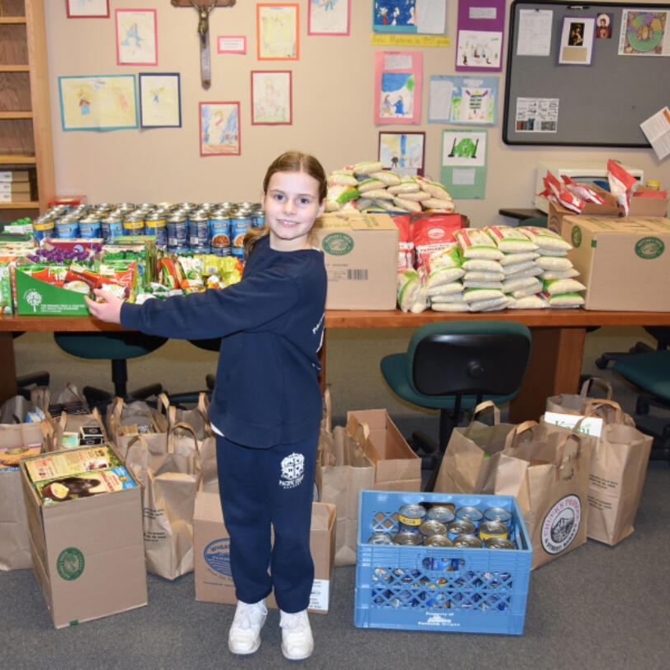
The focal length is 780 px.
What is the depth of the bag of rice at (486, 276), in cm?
284.6
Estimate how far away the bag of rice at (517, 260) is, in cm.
284.4
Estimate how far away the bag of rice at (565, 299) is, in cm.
291.0
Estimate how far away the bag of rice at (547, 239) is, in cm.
285.7
